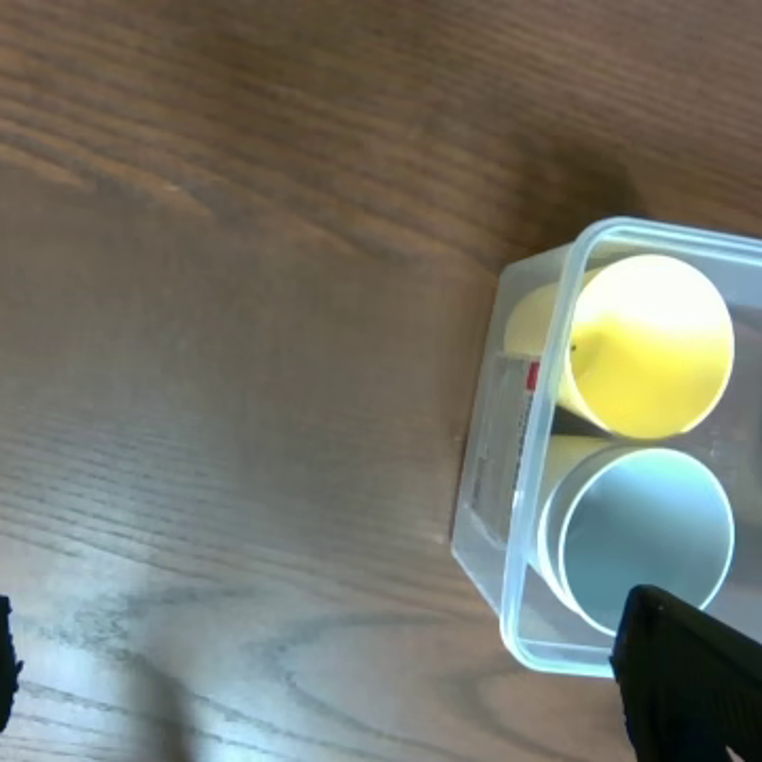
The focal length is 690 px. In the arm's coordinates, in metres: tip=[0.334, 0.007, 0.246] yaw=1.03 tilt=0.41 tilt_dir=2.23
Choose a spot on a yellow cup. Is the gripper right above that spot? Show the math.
Yellow cup: at (650, 337)
Going straight down, the gripper lands at: (220, 409)
Gap right in the picture ~ 0.197 m
Gap up in the picture ~ 0.039 m
Picture right, in the arm's axes = (cos(yaw), sin(yaw)) = (cos(1.03), sin(1.03)) = (0.515, 0.857)
Picture up, in the arm's axes = (-sin(yaw), cos(yaw)) = (-0.857, 0.515)
Move = gap right * picture right + gap up * picture up = 0.197 * (0.515, 0.857) + 0.039 * (-0.857, 0.515) = (0.068, 0.189) m
Goal = tip + move = (0.334, 0.007) + (0.068, 0.189) = (0.402, 0.196) m
Distance to move = sqrt(0.068**2 + 0.189**2) = 0.201 m
Lined up (within 0.02 m)? 0.201 >= 0.02, so no
